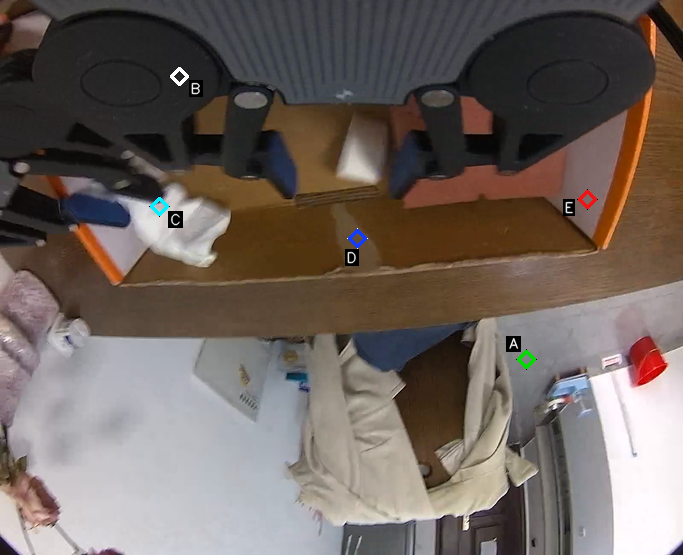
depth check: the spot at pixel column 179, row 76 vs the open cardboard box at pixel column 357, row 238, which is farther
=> open cardboard box at pixel column 357, row 238
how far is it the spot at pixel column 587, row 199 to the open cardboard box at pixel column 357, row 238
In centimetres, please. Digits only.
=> 13.6
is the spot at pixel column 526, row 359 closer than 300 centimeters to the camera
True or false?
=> True
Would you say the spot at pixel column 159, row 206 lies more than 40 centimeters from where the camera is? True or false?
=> False
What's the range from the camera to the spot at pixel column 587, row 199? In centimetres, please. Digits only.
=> 13.5
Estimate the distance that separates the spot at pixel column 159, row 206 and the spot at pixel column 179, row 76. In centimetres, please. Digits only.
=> 15.6
